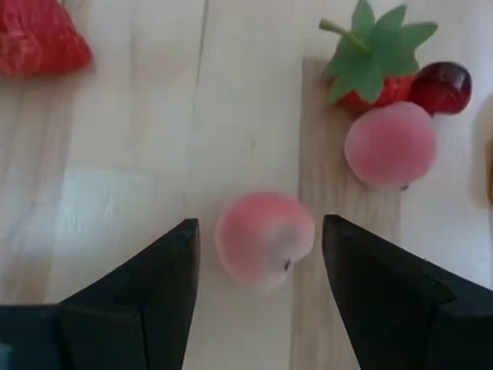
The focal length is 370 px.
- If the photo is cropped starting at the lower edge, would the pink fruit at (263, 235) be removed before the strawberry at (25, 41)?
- Yes
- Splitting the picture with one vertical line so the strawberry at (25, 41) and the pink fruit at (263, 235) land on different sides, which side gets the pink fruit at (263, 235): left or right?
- Right
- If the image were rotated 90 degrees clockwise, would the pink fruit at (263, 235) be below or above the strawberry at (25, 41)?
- Below
